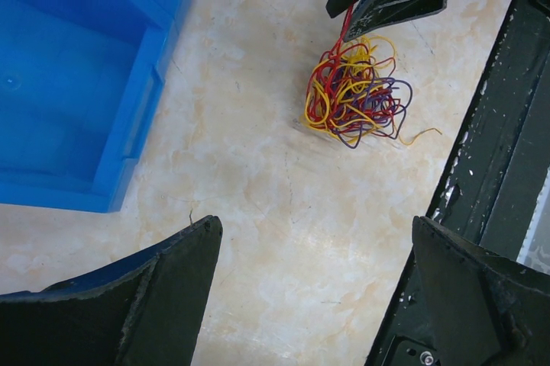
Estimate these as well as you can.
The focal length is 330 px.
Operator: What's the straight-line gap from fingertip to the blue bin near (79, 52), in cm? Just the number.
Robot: 26.7
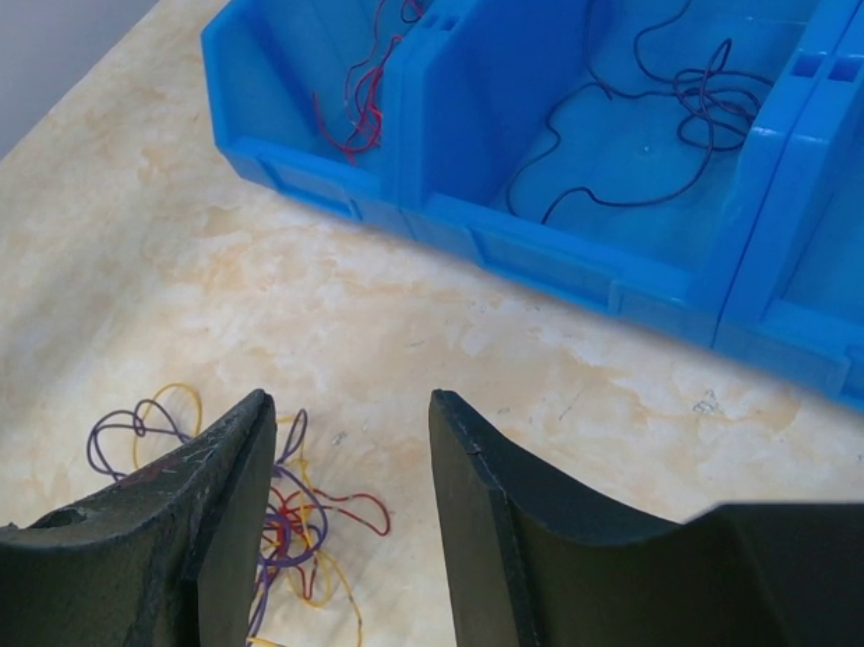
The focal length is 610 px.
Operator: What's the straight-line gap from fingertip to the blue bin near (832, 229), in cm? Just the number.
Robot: 26.0
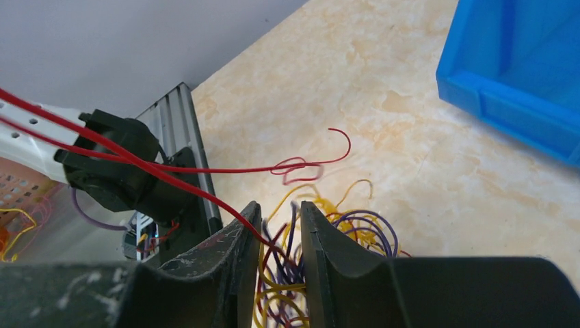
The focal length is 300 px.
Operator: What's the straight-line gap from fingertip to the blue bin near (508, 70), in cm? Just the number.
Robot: 26.8
